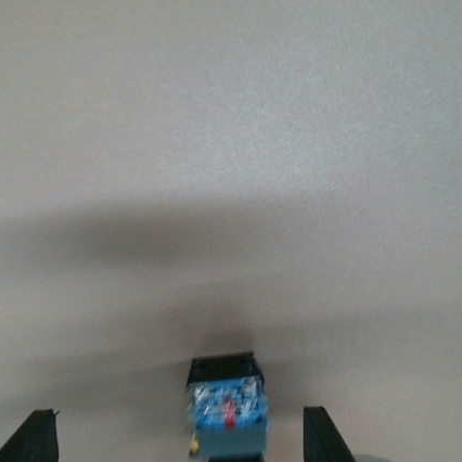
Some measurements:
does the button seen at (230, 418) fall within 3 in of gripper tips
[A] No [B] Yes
[B] Yes

